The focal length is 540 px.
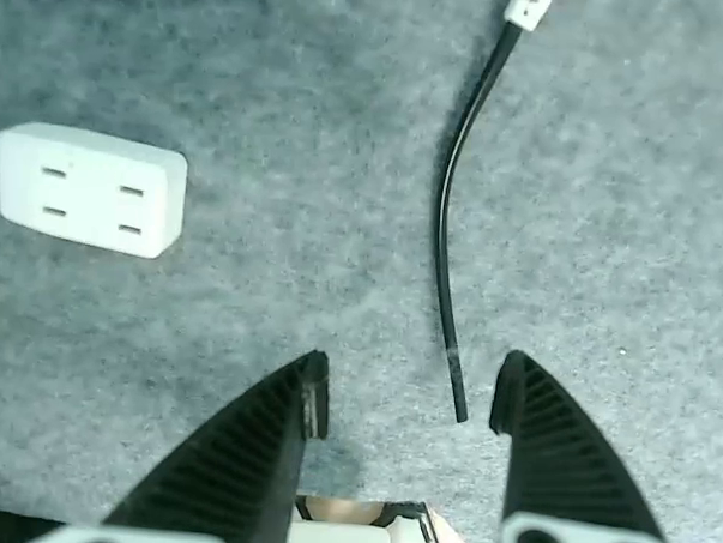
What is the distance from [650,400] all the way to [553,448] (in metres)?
0.136

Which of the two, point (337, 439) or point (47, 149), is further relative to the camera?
point (337, 439)

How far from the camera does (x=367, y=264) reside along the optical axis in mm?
182

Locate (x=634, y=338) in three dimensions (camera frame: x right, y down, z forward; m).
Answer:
(0.098, 0.024, 0.193)

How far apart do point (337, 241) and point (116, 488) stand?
0.144m

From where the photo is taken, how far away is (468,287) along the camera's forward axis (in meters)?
0.185

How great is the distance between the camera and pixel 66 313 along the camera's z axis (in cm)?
19.2

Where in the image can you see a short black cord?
(443,234)

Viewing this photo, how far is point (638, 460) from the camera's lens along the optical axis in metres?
0.216

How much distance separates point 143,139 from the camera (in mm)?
166

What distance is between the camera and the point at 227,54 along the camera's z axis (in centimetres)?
15.5

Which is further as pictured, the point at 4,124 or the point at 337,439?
the point at 337,439

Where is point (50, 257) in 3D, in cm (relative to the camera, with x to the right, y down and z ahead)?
(-10.3, -0.5, 18.3)

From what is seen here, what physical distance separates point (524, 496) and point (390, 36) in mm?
123

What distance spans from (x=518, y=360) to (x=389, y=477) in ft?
0.397

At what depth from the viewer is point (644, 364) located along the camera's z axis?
197mm

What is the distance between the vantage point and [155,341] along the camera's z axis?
0.195m

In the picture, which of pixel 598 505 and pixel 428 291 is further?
pixel 428 291
